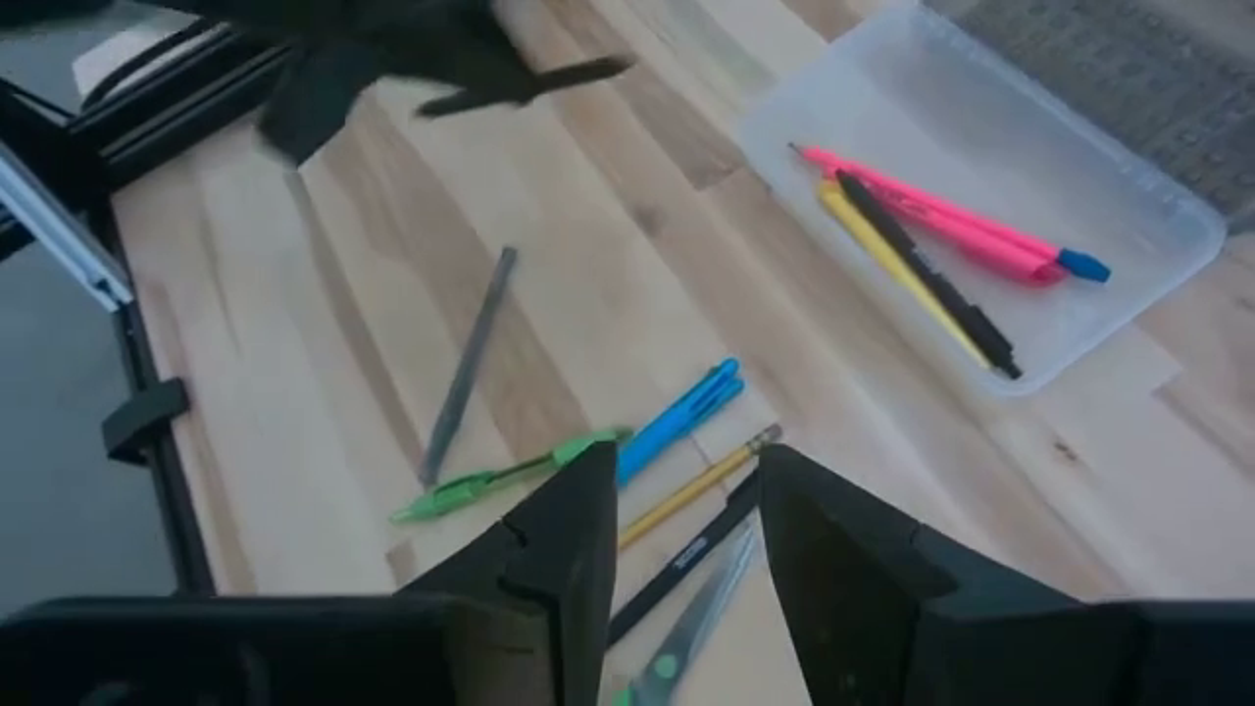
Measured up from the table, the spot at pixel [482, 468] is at 0 centimetres.
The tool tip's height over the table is 23 centimetres.
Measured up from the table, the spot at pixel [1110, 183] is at 2 centimetres.
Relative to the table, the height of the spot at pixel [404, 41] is 16 centimetres.
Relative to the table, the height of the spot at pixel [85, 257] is 3 centimetres.
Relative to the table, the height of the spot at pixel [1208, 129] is 0 centimetres.
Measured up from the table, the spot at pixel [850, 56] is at 2 centimetres.
